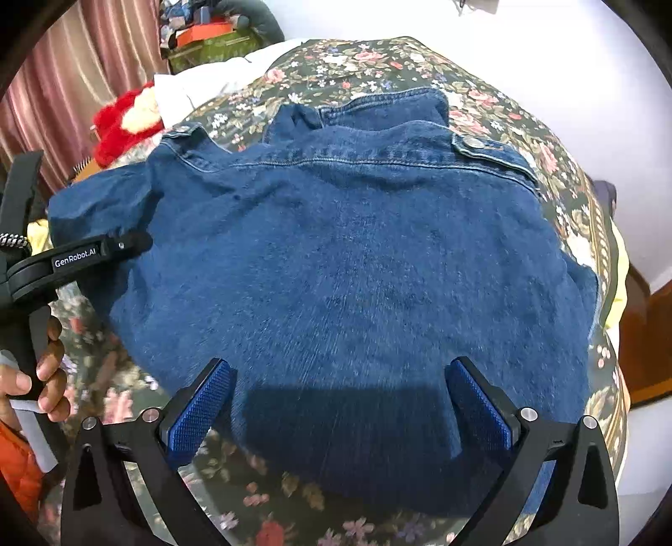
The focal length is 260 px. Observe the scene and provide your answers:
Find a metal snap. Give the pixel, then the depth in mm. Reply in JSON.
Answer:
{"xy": [474, 142], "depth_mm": 149}

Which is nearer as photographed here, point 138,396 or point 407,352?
point 407,352

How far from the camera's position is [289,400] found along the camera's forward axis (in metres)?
0.12

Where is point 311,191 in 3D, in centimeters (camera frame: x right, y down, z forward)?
(-1.9, -6.5, 17.3)

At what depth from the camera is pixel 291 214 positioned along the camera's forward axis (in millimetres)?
171

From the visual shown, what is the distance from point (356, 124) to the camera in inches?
7.63

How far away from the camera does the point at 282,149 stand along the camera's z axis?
0.620 feet

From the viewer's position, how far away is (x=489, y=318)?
127 millimetres

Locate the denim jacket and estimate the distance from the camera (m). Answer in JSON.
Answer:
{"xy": [344, 251], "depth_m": 0.154}

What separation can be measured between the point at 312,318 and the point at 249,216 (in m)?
0.09

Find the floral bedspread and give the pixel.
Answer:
(369, 58)

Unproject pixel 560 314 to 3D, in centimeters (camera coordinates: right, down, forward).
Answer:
(13.7, 1.9, 11.6)

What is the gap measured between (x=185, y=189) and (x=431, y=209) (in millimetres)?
201

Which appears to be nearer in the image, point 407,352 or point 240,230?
point 407,352

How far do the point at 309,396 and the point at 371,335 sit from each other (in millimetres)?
44

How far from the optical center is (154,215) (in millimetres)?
183

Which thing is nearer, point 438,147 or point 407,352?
point 407,352

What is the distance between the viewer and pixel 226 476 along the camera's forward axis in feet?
0.37

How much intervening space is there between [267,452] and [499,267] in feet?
0.55

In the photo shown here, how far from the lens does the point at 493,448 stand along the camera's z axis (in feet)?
0.20
